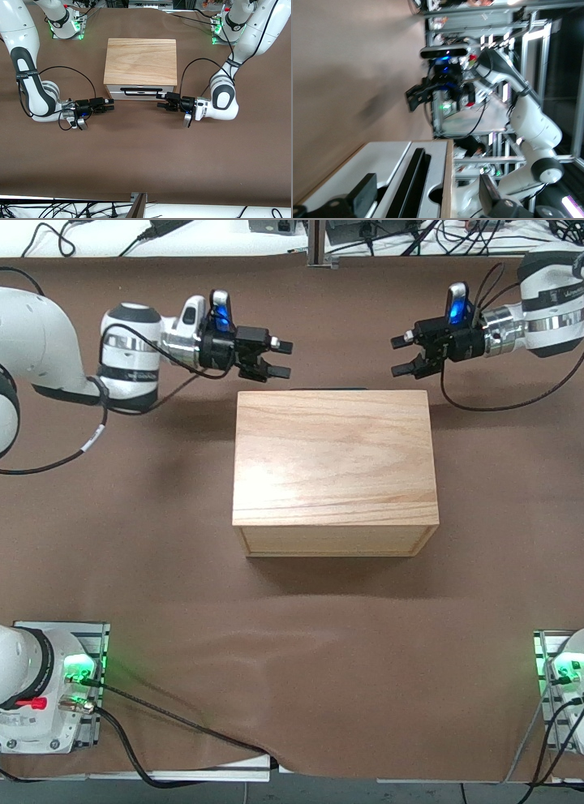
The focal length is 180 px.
Is the handle at pixel (409,181) on the gripper's right or left side?
=> Left, that's it.
fingertips to the handle at pixel (409,181), forward component along the gripper's pointing direction only? No need to be exact.
=> 5 centimeters more.
by how far is the handle at pixel (409,181) above or below the gripper axis in the wrist cam image
No need to be exact.
=> 3 centimeters down relative to the gripper axis.
